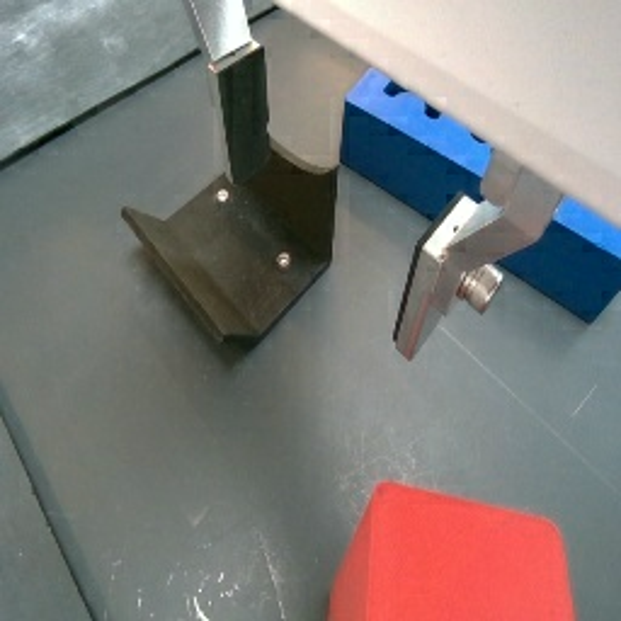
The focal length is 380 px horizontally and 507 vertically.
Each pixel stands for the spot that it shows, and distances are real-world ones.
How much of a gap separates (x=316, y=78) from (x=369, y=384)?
0.922 ft

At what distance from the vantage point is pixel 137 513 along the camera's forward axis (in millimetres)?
224

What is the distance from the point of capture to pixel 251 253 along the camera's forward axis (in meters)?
0.30

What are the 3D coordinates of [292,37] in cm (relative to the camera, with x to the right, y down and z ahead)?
(-1.3, -24.7, 45.4)

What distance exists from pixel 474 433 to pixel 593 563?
0.08m

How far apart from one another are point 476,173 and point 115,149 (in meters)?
0.33

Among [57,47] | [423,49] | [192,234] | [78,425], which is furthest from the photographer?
[57,47]

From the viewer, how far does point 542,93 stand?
6.0cm

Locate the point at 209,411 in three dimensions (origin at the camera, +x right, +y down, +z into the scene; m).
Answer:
(-0.062, 0.050, 0.251)

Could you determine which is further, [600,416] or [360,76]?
[360,76]

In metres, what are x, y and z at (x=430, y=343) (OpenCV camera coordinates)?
(0.092, 0.018, 0.274)

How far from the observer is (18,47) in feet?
1.15

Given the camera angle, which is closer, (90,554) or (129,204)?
(90,554)

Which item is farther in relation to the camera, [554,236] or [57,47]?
[57,47]

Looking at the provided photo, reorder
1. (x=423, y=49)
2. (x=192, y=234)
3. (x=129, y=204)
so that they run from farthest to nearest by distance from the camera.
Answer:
(x=129, y=204), (x=192, y=234), (x=423, y=49)

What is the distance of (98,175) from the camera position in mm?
348

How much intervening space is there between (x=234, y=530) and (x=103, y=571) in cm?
7.4

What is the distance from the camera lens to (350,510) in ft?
0.74

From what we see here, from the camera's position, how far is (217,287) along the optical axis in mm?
284

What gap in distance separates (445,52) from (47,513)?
26.9 cm

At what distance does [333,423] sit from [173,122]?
28.4cm

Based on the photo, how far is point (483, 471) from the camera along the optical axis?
23.4 cm

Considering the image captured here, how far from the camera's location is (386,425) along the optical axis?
0.25 metres
